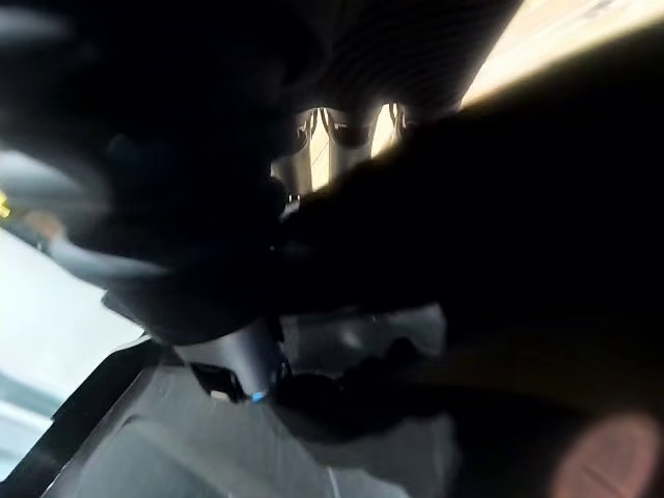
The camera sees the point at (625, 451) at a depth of 2.8 inches.
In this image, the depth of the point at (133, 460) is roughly 4.1 inches.
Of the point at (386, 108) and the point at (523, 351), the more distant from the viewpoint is the point at (386, 108).
